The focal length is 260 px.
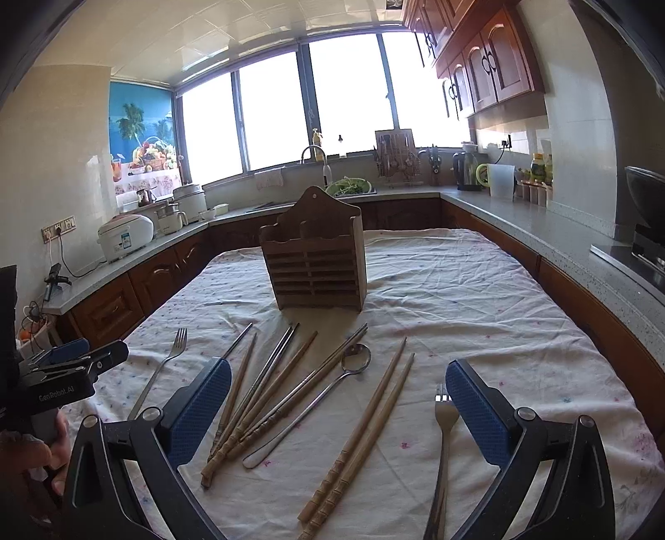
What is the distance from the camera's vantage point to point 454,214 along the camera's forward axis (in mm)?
1058

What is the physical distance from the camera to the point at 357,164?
173.1cm

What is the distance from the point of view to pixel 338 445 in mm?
187

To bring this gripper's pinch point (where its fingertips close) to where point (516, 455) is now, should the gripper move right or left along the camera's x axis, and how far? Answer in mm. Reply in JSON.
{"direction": "right", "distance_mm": 46}

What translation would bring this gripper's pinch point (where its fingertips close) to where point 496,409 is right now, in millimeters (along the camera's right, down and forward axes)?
(50, 3, -66)

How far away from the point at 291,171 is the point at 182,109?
1.507 metres

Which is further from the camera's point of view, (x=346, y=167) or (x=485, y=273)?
(x=346, y=167)

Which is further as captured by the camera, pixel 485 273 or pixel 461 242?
pixel 461 242

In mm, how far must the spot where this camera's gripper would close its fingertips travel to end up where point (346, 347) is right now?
183

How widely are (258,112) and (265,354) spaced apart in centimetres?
227.9

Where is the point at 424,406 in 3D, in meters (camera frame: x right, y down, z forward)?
(0.081, 0.113, 0.211)

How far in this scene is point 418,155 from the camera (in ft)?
4.935

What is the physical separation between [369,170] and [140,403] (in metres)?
1.860

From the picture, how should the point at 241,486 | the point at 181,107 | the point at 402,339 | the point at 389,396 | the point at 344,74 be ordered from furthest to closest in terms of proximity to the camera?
the point at 181,107 → the point at 344,74 → the point at 402,339 → the point at 389,396 → the point at 241,486

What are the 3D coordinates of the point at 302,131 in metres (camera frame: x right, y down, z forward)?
(-0.297, -1.287, 1.849)

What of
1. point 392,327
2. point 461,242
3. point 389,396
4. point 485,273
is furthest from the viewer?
point 461,242

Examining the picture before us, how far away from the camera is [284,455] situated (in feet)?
0.597

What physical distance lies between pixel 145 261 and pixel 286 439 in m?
1.213

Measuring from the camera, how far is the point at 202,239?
1441 mm

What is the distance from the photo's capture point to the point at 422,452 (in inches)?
6.59

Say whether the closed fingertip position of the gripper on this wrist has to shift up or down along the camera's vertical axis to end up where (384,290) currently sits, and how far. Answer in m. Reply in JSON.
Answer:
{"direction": "up", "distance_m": 0.028}

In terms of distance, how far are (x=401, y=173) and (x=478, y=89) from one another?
809mm

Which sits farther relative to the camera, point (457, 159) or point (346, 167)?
point (346, 167)

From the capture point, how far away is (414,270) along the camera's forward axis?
0.480m

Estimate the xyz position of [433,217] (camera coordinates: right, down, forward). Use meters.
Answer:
(0.521, -0.372, 1.300)

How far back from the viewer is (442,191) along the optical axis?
4.181 feet

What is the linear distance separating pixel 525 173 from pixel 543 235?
2.696 ft
